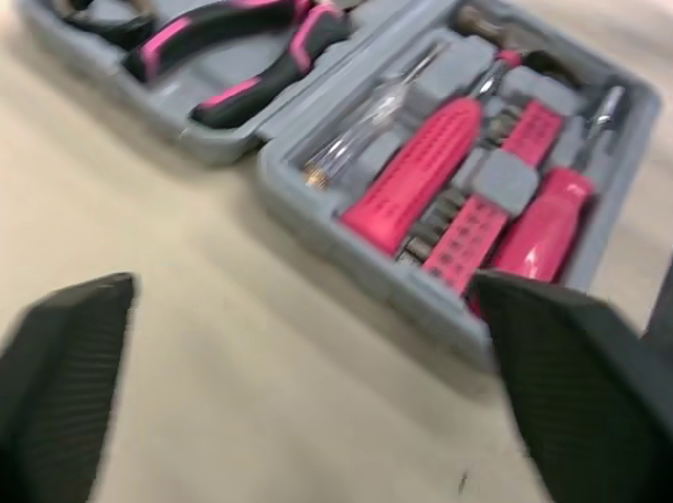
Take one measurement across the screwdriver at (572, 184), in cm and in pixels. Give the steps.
Physical size ≈ 2.1 cm
Edge pixels: (549, 173), (593, 195)
Size in pixels = √((593 - 549)² + (195 - 173)²) = 49 px
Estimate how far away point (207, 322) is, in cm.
17.4
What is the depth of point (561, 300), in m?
0.076
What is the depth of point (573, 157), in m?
0.233
